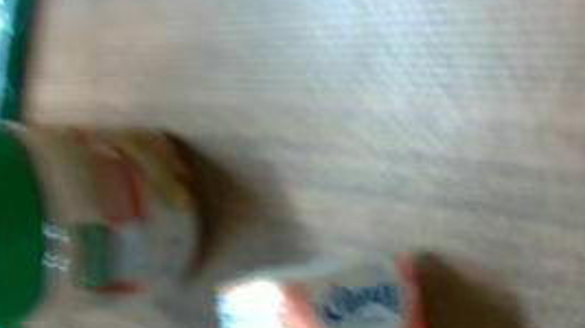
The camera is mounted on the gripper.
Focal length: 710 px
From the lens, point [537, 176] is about 17.6 cm away.
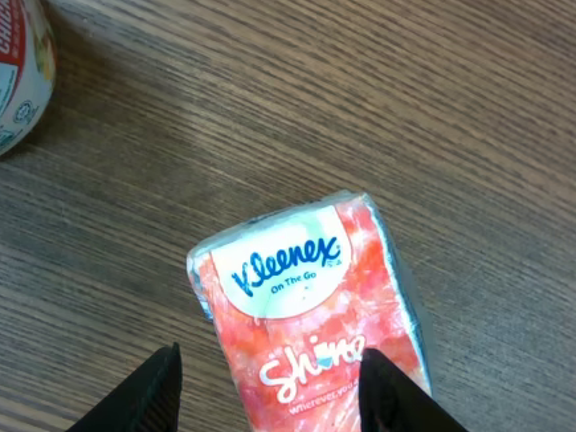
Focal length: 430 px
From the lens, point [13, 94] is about 10.5 cm away.
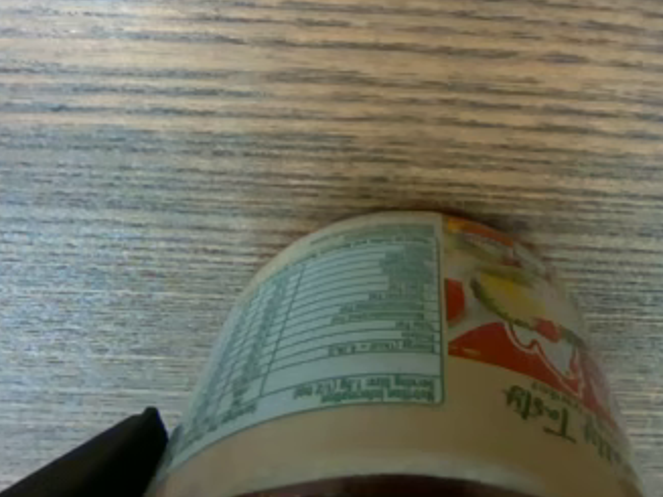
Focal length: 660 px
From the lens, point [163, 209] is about 12.0 cm away.
